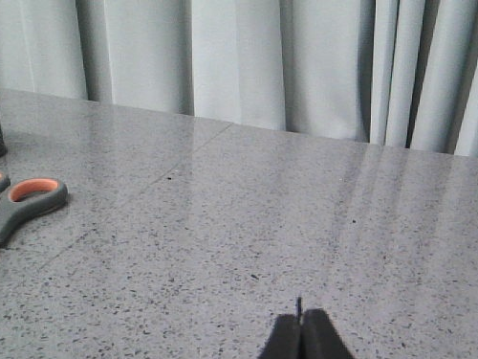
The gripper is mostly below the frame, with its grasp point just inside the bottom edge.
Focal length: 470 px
Prompt: How much more must the gripper move forward for its fingers to be level with the scissors @ 30,198 in cm?
Response: Still 24.5 cm.

Prompt: how far sideways is the scissors @ 30,198 from the tool tip
I need it in cm.
Response: 20.5 cm left or so.

